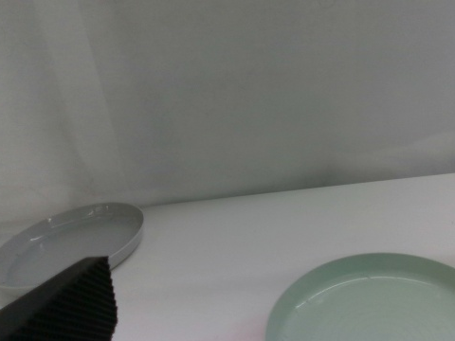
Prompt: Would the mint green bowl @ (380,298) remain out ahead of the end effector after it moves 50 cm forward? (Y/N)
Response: N.

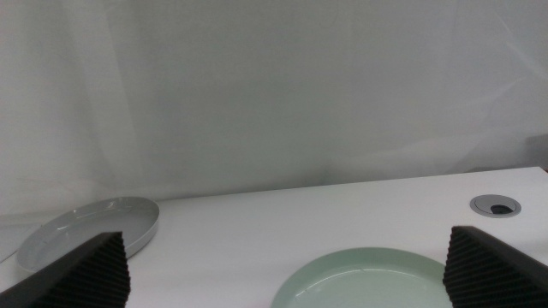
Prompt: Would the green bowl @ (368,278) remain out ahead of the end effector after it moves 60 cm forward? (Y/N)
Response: N.

